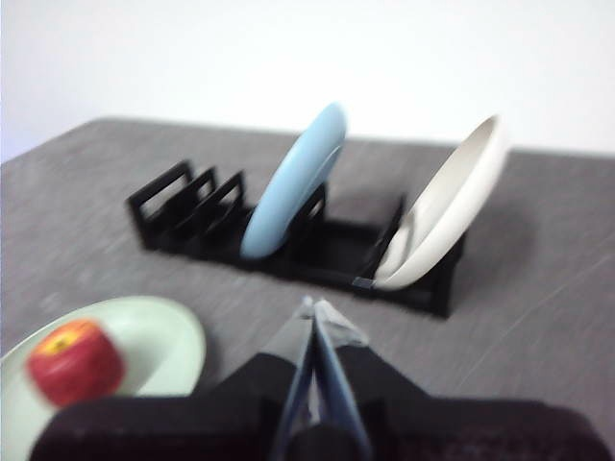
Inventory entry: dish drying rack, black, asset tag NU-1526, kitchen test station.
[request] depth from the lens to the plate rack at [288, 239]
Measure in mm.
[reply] 493
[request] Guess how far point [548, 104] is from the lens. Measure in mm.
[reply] 700
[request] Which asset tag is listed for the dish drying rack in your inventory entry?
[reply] The dish drying rack's asset tag is NU-1526.
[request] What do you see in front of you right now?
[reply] I see a red apple on a pale green plate, with a blue plate and a white plate standing in a black rack on a grey surface behind it, and my gripper at the bottom of the view.
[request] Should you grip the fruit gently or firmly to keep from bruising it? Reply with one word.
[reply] Gently
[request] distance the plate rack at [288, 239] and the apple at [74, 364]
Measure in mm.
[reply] 237
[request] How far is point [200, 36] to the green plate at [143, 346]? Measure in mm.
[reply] 652
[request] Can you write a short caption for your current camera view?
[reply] A gripper reaches toward a dish rack beside a plated apple.
